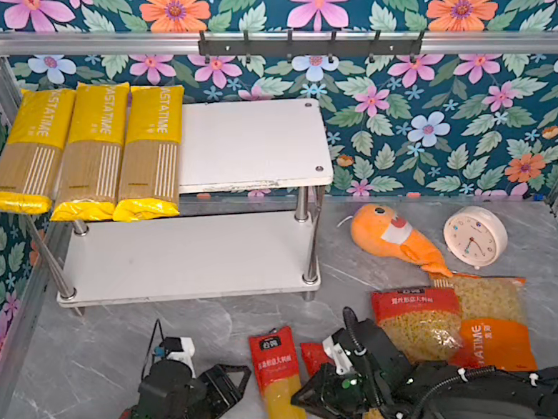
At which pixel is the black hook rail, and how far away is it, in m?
(408, 48), 0.936 m
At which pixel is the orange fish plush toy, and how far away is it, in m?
(375, 229), 1.064 m
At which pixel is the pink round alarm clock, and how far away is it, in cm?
(475, 237), 106.4 cm
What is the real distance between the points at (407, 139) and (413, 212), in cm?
17.3
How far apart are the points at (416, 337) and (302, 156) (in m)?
0.394
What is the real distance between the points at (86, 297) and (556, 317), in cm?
91.6
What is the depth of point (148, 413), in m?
0.680
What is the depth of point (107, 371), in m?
0.968
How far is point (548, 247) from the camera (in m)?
1.146
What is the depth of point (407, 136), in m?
1.142
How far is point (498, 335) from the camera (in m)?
0.963
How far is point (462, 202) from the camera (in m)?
1.256
